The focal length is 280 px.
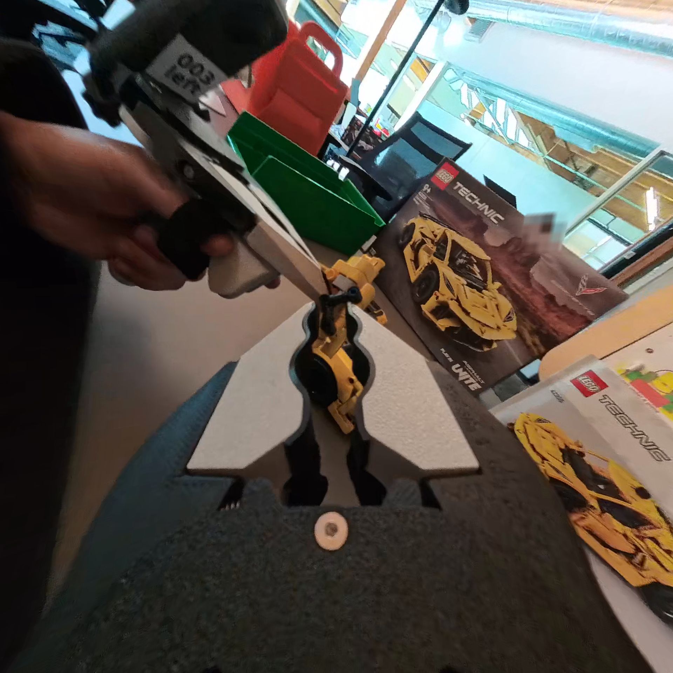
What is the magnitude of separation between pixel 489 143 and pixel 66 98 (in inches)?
212.46

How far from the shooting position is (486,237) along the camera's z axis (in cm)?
48.9

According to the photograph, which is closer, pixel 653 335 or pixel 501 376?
pixel 653 335

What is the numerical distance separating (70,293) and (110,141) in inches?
4.22

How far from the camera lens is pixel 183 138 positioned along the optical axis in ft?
0.478

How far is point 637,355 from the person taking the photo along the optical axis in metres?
0.360

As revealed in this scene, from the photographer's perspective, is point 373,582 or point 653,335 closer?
point 373,582

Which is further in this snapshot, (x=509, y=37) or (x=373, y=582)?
(x=509, y=37)

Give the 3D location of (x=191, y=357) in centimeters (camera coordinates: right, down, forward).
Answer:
(-12.3, 1.8, 24.0)

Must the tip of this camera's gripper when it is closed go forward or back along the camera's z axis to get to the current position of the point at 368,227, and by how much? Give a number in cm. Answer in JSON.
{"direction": "forward", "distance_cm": 44.3}

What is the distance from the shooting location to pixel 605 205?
332.5 centimetres

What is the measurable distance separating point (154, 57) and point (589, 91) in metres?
4.981

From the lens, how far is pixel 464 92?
4760 millimetres

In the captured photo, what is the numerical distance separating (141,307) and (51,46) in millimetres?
863

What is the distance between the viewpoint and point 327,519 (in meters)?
0.052

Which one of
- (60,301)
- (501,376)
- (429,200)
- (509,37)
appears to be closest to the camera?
(60,301)

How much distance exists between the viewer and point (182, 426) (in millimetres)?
73

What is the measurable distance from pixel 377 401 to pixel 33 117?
11.29 inches

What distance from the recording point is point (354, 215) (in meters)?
0.559

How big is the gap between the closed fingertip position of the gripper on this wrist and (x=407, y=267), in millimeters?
470

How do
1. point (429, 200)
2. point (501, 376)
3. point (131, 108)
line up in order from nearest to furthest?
point (131, 108)
point (501, 376)
point (429, 200)

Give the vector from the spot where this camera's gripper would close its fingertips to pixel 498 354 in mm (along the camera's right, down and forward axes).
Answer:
(273, 46, 320)

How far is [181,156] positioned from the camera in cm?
13.7

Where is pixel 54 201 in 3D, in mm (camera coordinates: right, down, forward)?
(-165, -79, 166)

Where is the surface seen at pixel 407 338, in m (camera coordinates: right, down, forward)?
(0.133, 0.003, 0.533)

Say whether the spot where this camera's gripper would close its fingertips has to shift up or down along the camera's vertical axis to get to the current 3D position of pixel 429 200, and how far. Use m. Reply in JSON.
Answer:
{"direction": "up", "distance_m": 0.252}

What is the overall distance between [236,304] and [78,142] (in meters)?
0.181
